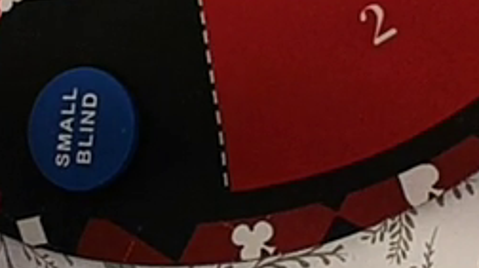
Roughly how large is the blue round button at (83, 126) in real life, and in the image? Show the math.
Physical size ≈ 4.8 cm
Endpoints: (83, 69), (83, 191)
Apparent size = 191 - 69 = 122 px
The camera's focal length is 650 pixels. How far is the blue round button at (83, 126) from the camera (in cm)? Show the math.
Distance from the camera = focal length × physical size / apparent size = 650 × 4.8 / 122 = 25.6 cm
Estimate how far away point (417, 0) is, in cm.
20.8
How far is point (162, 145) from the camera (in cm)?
24.0
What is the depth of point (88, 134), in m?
0.25
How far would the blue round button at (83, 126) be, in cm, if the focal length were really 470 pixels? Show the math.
Distance from the camera = focal length × physical size / apparent size = 470 × 4.8 / 122 = 18.5 cm
